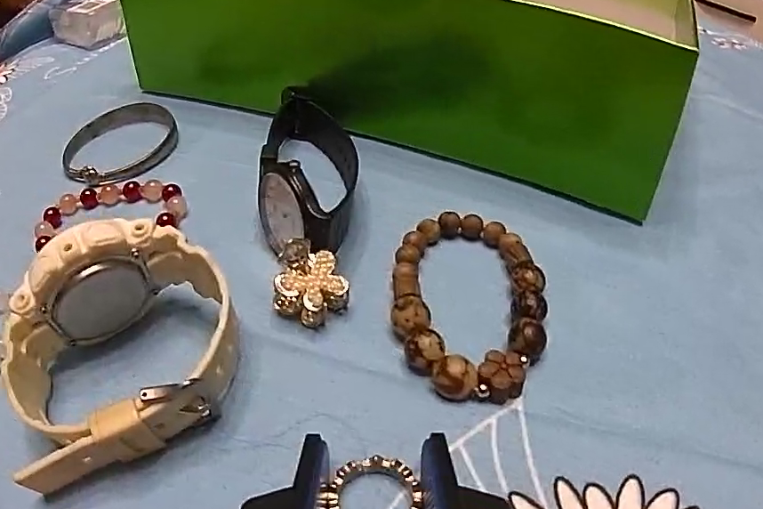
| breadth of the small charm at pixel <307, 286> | 2 cm |
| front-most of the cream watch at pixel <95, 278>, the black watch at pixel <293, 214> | the cream watch |
